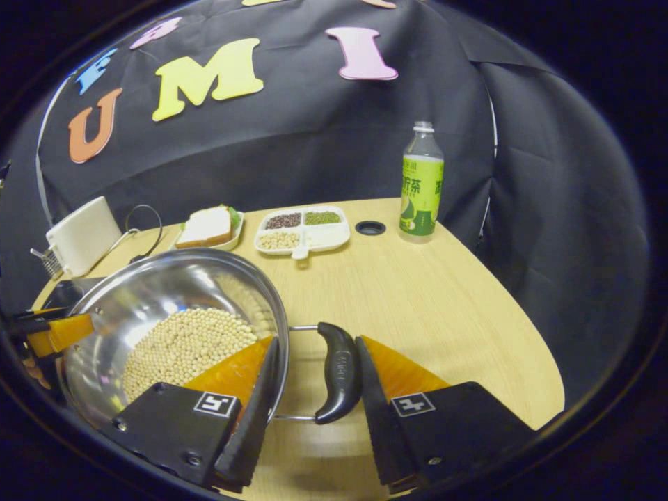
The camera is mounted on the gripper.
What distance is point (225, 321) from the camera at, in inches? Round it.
8 in
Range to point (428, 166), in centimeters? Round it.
28 cm
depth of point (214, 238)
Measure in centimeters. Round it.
35 cm
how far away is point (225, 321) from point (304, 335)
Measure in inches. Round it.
3 in
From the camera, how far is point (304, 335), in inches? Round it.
8 in
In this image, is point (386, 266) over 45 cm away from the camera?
no
